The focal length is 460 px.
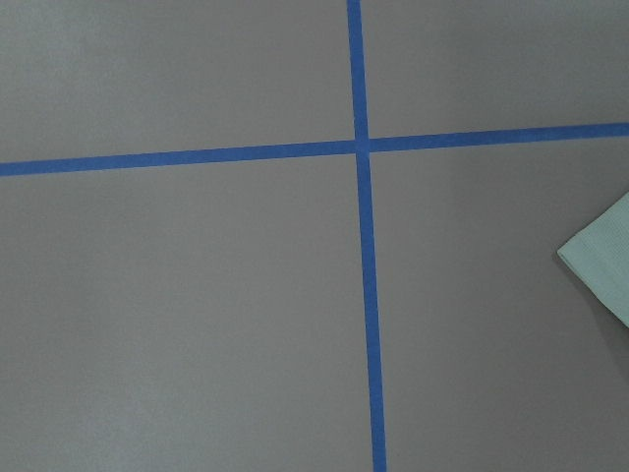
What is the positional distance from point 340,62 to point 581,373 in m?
0.29

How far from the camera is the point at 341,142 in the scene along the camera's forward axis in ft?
1.11

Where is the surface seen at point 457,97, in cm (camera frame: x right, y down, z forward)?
(10.4, -10.3, 33.4)

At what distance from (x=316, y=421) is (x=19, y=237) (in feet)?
0.87

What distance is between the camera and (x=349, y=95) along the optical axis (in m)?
0.34

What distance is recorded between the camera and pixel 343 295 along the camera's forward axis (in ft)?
1.11

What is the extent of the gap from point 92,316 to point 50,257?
0.06 m

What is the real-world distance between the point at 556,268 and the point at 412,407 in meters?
0.15

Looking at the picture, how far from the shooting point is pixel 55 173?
34.4 centimetres

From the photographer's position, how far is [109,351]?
345mm

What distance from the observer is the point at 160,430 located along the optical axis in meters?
0.34

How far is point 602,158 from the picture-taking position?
33.1 cm

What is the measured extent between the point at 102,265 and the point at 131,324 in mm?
49

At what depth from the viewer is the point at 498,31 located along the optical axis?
333 mm

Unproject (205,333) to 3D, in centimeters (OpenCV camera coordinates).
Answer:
(-8.2, 7.1, 34.2)

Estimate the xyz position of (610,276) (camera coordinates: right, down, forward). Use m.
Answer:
(0.215, 0.028, 0.331)

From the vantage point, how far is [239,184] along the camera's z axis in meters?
0.34

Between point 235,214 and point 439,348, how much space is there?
0.18m
